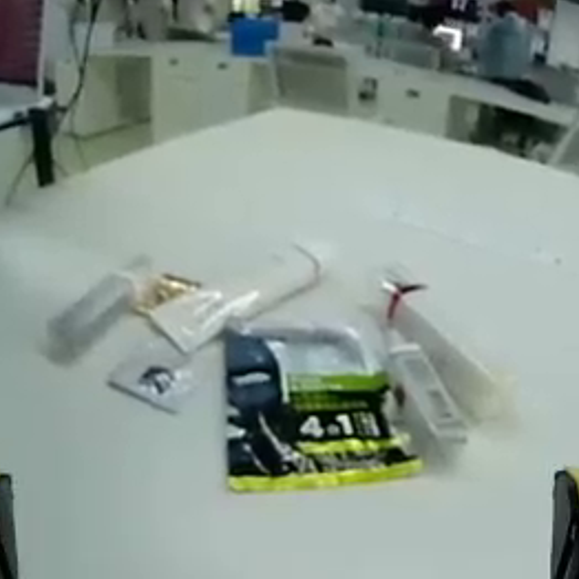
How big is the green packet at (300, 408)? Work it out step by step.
True size ≈ 11.0 cm
Endpoints: (228, 411), (387, 406)
Apparent size = √((387 - 228)² + (411 - 406)²) = 159 px
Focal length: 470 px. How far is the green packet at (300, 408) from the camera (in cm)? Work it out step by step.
Depth = focal length · true size / apparent size = 470 · 11.0 / 159 = 32.5 cm
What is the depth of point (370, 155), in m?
0.876
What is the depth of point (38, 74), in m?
0.555
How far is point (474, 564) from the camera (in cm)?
20.9
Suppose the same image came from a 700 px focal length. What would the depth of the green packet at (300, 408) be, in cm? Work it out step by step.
Depth = focal length · true size / apparent size = 700 · 11.0 / 159 = 48.4 cm
